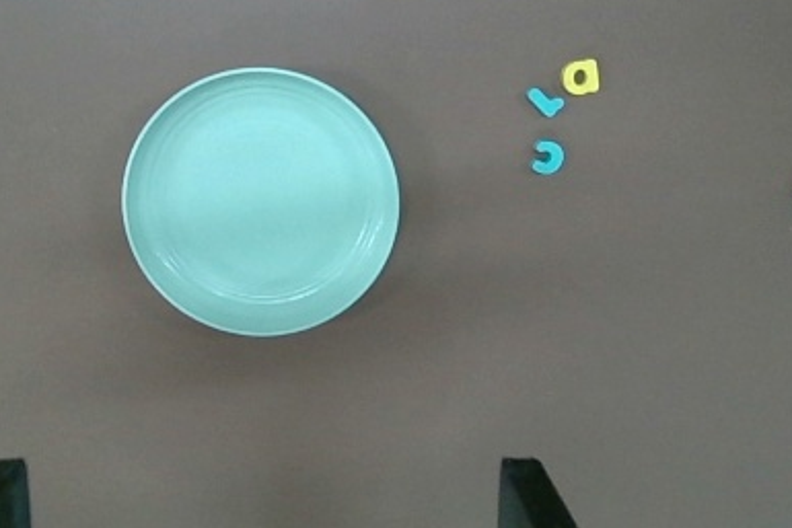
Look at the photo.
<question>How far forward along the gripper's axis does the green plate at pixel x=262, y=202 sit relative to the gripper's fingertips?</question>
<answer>about 43.0 cm</answer>
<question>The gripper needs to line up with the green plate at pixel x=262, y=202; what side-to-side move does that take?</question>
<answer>3.1 cm to the left</answer>
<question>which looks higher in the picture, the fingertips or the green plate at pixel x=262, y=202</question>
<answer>the green plate at pixel x=262, y=202</answer>
